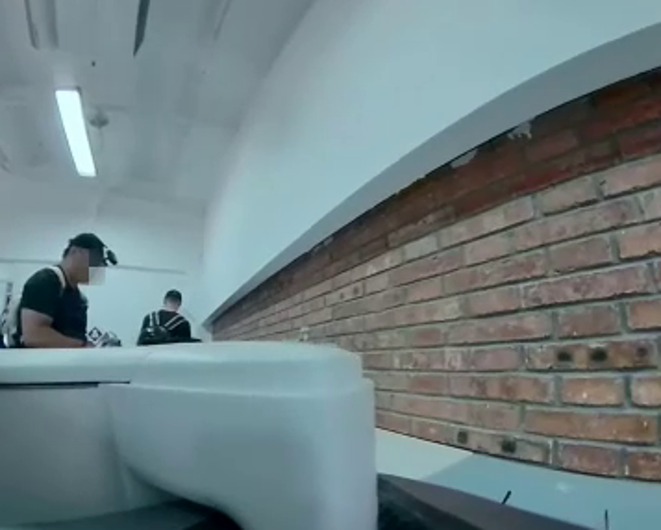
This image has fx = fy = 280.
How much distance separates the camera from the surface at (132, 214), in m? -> 3.451 metres.
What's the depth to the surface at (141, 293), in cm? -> 324.5 centimetres.
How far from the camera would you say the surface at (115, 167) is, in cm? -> 300.9 centimetres.
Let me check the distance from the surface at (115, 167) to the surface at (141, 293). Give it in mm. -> 1597 millimetres.
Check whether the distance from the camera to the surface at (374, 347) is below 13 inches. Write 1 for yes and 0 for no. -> 0
